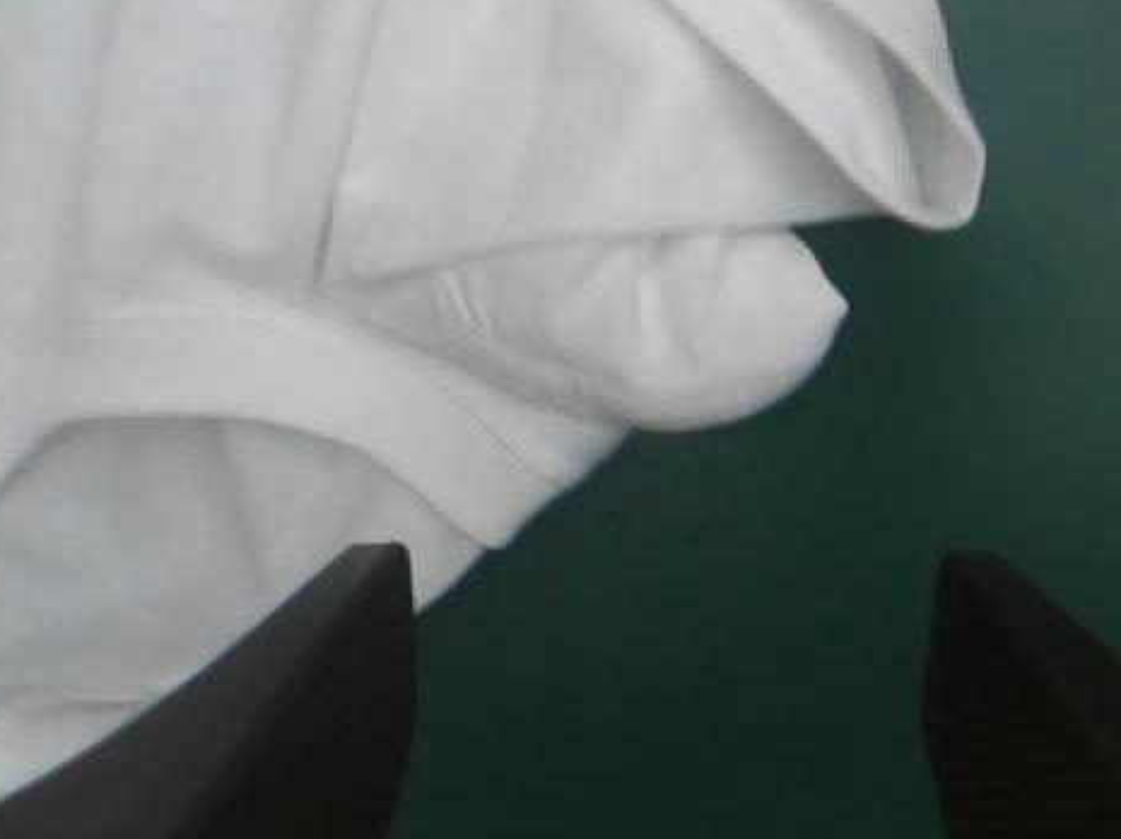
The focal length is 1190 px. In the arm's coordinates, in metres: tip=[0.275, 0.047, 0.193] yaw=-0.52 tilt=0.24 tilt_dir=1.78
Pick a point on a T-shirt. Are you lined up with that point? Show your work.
T-shirt: pixel (685, 326)
Spot straight below the gripper: (757, 376)
Gap right in the image ~ -0.014 m
Gap up in the image ~ 0.009 m
Image right, in the arm's axes = (cos(yaw), sin(yaw)) = (cos(-0.52), sin(-0.52)) = (0.868, -0.497)
Image up, in the arm's axes = (-sin(yaw), cos(yaw)) = (0.497, 0.868)
Move = gap right * image right + gap up * image up = -0.014 * (0.868, -0.497) + 0.009 * (0.497, 0.868) = (-0.008, 0.015) m
Target = tip + move = (0.275, 0.047) + (-0.008, 0.015) = (0.267, 0.062) m
Distance to move = sqrt((-0.008)**2 + 0.015**2) = 0.017 m
Lined up (within 0.02 m)? 0.017 < 0.02, so yes
